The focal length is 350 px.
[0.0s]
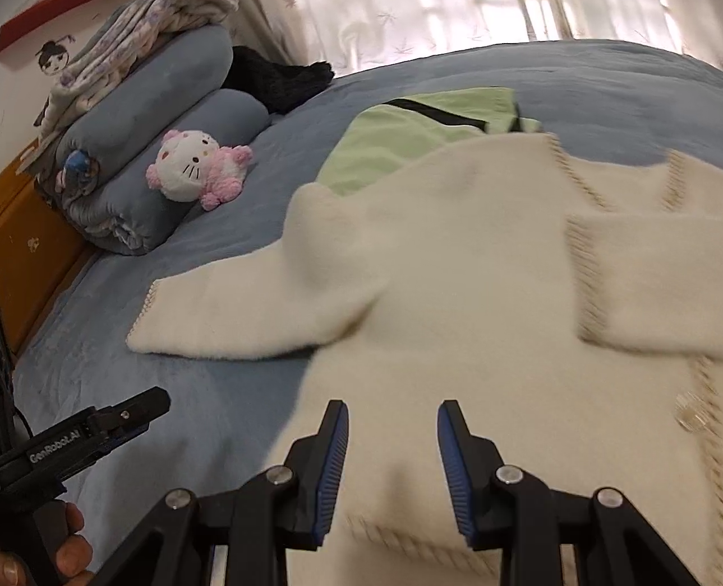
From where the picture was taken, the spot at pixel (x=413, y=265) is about 285 millimeters away.
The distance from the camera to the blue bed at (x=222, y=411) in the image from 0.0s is 283 millimeters.
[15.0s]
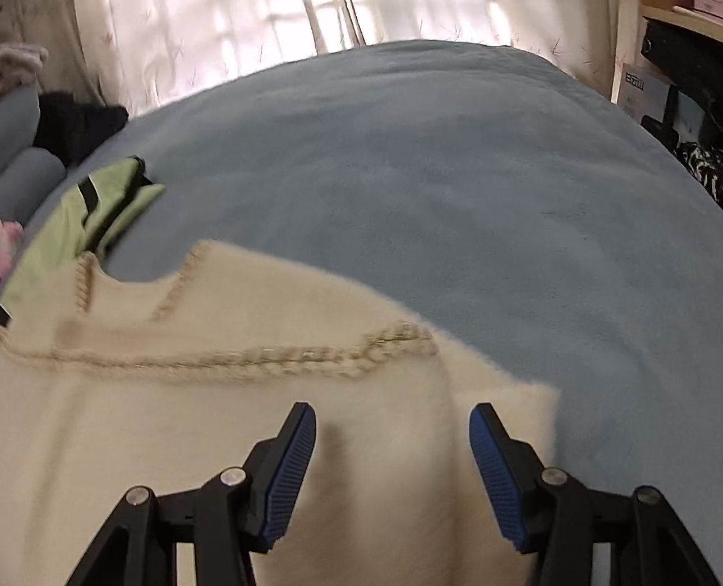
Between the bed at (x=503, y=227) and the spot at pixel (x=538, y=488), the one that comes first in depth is the spot at pixel (x=538, y=488).
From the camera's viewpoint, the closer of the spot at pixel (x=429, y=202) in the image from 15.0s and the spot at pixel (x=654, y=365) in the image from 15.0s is the spot at pixel (x=654, y=365) in the image from 15.0s.
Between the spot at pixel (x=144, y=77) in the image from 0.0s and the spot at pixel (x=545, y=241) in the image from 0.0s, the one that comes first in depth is the spot at pixel (x=545, y=241) in the image from 0.0s.
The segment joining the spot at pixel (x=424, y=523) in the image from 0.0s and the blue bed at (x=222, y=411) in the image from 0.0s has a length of 208 millimeters.
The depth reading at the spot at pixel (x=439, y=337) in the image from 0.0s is 236 millimeters.
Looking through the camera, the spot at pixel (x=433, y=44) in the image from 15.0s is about 726 millimeters away.
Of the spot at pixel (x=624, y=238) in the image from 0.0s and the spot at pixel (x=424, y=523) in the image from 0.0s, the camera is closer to the spot at pixel (x=424, y=523) in the image from 0.0s.
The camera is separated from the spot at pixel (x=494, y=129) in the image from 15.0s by 350 millimeters.
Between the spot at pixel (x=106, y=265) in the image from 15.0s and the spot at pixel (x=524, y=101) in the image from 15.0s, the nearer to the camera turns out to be the spot at pixel (x=106, y=265) in the image from 15.0s.
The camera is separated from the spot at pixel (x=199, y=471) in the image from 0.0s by 245 millimeters.
